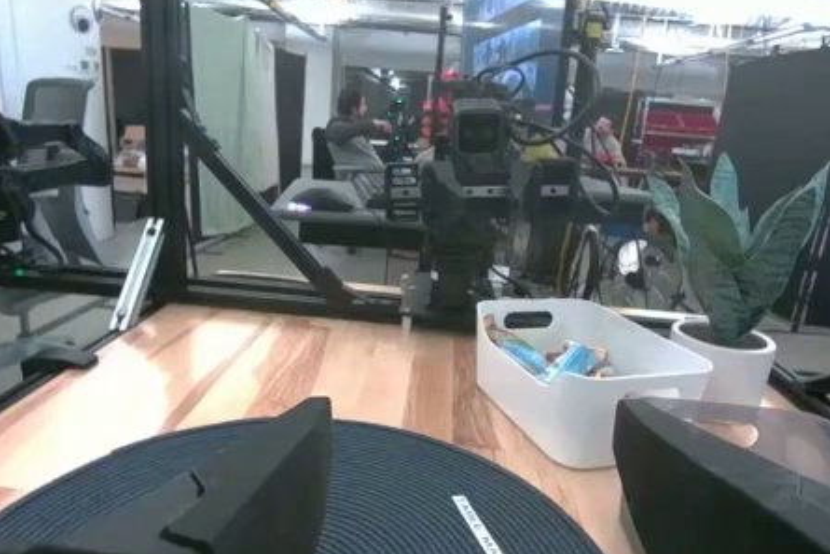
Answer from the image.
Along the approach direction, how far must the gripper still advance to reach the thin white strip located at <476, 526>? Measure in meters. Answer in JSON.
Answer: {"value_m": 0.223}
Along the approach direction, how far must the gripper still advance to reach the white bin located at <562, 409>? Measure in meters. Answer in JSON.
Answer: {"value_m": 0.326}
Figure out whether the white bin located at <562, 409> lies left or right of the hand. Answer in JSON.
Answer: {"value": "right"}
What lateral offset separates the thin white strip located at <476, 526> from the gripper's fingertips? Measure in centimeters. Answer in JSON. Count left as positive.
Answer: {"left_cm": -2.7}
